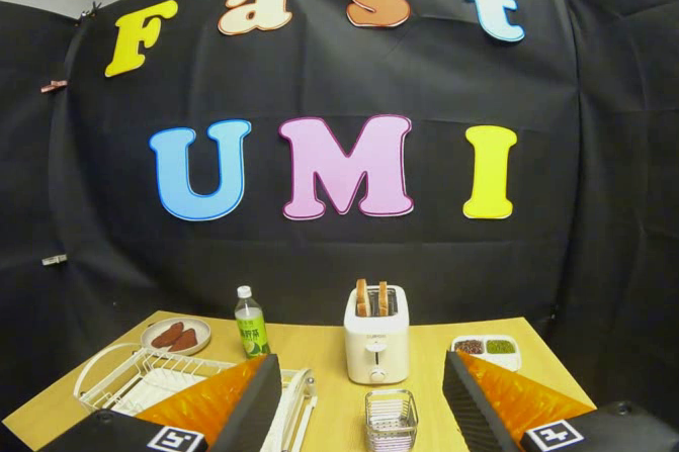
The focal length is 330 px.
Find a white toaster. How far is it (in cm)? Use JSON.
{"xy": [375, 335], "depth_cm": 55.3}
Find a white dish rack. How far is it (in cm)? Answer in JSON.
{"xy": [154, 379], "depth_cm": 50.7}
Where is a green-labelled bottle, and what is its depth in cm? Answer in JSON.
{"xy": [251, 322], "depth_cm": 62.2}
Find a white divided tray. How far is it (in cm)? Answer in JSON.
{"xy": [494, 350], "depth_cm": 66.2}
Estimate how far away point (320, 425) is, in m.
0.471
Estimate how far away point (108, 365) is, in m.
0.524
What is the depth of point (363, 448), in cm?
41.4
